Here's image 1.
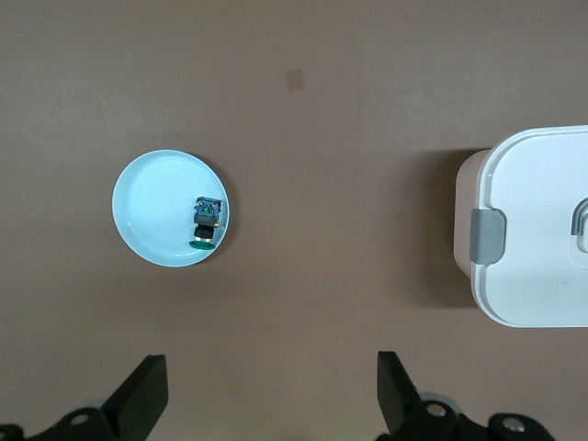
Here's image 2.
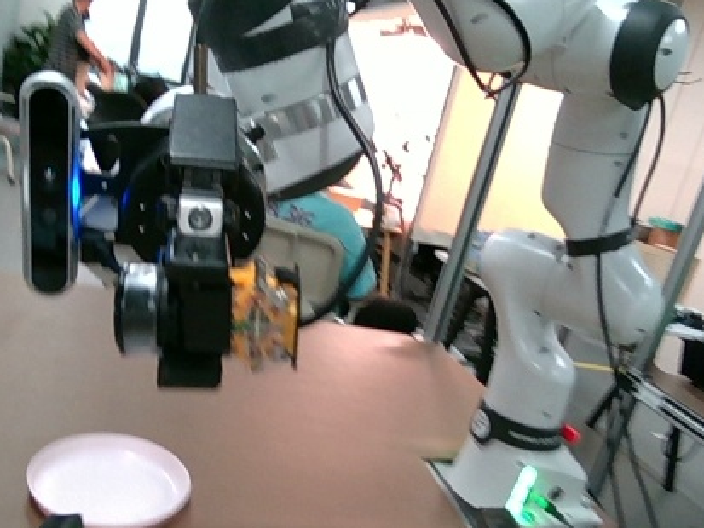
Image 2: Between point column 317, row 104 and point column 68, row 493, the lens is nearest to point column 317, row 104.
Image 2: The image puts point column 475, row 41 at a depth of 62 cm.
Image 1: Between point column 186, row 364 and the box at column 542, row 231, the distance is 57 cm.
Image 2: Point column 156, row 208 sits 40 cm from the camera.
